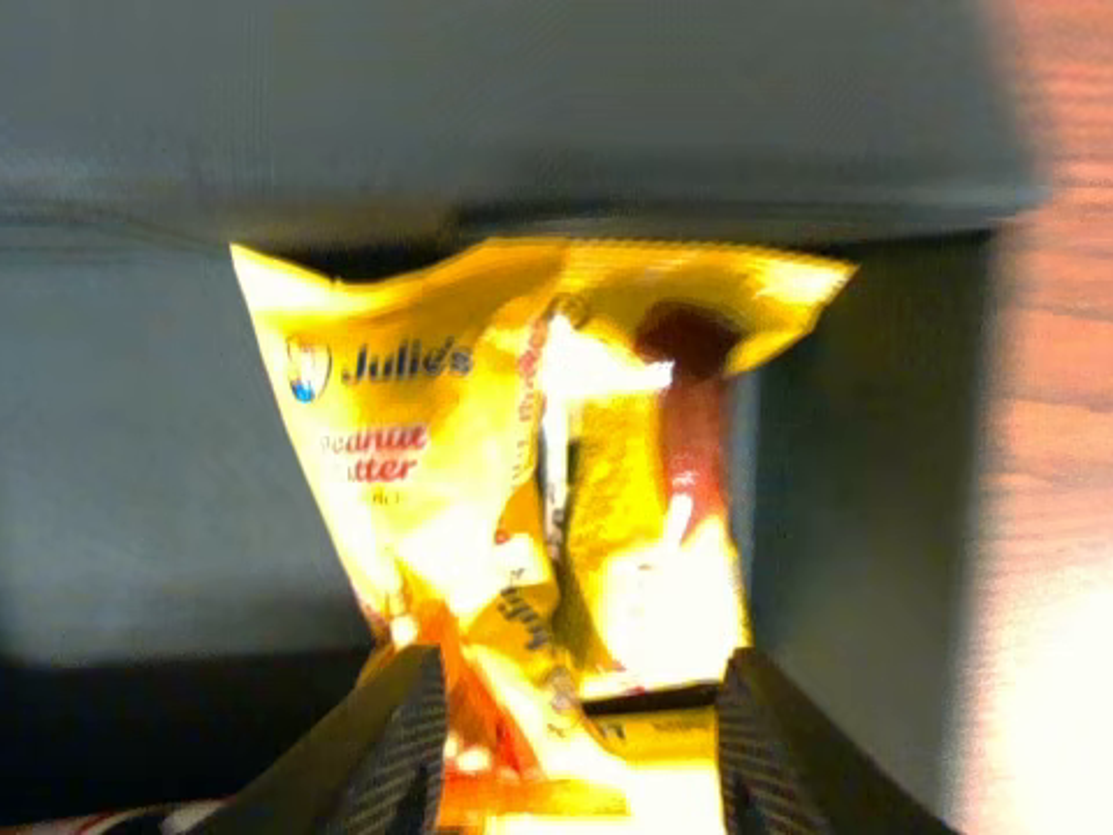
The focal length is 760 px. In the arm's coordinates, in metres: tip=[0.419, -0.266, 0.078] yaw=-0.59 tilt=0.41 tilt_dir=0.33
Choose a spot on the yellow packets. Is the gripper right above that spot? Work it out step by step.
Yellow packets: pixel (430, 441)
Where the gripper would land: (508, 571)
Error right in the image ≈ -0.014 m
Error up in the image ≈ 0.026 m
Image right, in the arm's axes = (cos(yaw), sin(yaw)) = (cos(-0.59), sin(-0.59)) = (0.831, -0.556)
Image up, in the arm's axes = (-sin(yaw), cos(yaw)) = (0.556, 0.831)
Move = error right * image right + error up * image up = -0.014 * (0.831, -0.556) + 0.026 * (0.556, 0.831) = (0.003, 0.029) m
Goal = tip + move = (0.419, -0.266) + (0.003, 0.029) = (0.422, -0.237) m
Length of the move = sqrt(0.003^2 + 0.029^2) = 0.029 m
Lined up (within 0.02 m)? 0.029 >= 0.02, so no
